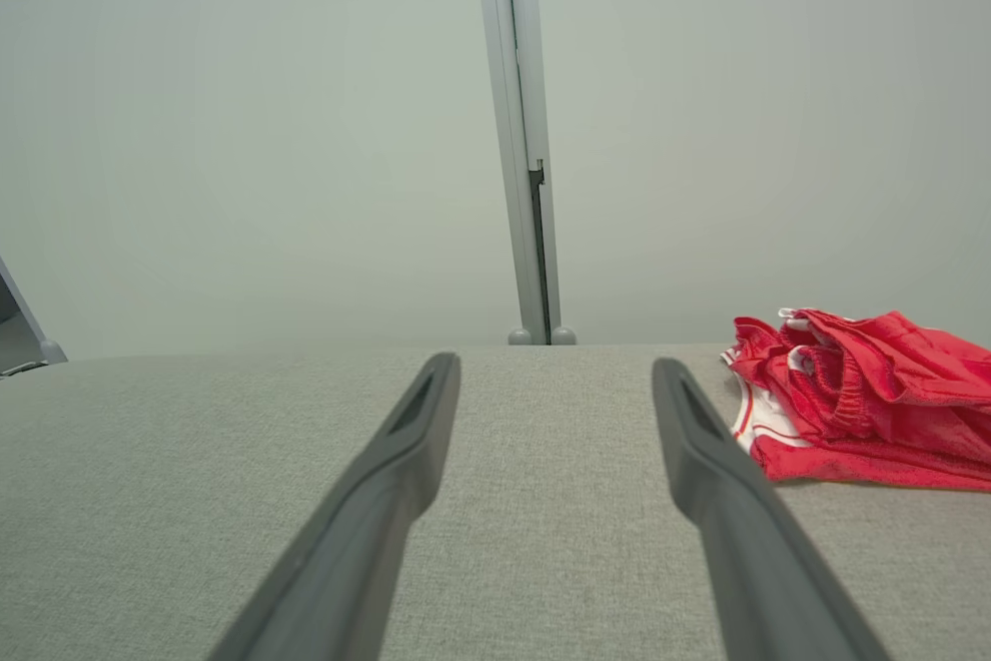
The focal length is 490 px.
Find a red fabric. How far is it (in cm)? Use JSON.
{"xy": [917, 412], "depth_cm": 28.0}
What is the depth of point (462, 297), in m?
0.793
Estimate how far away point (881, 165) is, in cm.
63.0
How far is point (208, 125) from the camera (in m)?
0.717
